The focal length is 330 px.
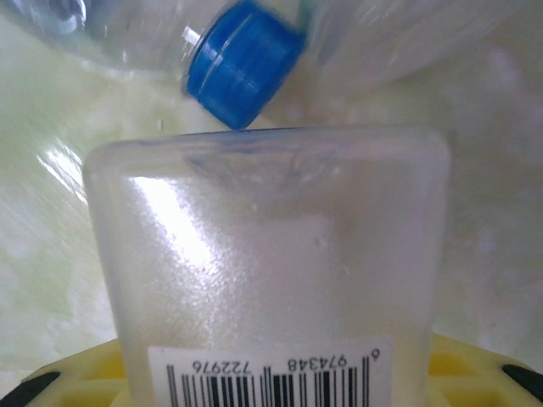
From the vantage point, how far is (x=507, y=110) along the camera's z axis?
127 millimetres

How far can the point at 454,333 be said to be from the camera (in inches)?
5.45

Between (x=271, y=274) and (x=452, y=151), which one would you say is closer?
(x=271, y=274)

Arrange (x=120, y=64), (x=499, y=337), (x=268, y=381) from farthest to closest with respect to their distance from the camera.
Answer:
(x=499, y=337) > (x=120, y=64) > (x=268, y=381)

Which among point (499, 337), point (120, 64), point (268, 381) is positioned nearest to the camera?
point (268, 381)

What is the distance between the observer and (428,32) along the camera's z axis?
12.2 cm

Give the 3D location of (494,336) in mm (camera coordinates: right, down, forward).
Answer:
(94, 56, 139)

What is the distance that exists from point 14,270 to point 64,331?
3.1cm

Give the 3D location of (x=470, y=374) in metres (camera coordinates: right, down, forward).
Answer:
(0.036, 0.031, 0.060)

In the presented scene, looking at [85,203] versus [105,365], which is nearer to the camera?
[105,365]

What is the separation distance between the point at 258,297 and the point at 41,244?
11.4 centimetres

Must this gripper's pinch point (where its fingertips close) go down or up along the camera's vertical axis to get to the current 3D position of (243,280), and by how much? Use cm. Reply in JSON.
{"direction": "up", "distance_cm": 2.4}

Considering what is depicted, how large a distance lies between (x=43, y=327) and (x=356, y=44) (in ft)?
0.538

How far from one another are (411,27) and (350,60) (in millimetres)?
25

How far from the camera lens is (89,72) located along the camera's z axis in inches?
4.66

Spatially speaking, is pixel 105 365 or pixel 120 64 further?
pixel 120 64

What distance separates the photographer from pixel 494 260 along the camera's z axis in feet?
0.442

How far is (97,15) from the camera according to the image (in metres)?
0.116

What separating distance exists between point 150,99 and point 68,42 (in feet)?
0.113

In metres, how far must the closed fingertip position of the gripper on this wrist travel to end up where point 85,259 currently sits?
0.084

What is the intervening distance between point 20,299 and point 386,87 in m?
0.164

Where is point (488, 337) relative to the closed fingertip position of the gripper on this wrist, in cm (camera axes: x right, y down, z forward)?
(9.0, 2.1, 4.6)

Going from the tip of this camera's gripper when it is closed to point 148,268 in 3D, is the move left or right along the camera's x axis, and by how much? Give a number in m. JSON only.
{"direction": "left", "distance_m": 0.022}

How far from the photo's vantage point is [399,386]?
55mm

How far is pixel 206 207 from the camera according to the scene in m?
0.051

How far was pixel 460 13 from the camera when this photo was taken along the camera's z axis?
0.398 ft

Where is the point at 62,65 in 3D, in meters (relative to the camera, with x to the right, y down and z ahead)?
(-0.076, -0.050, 0.118)
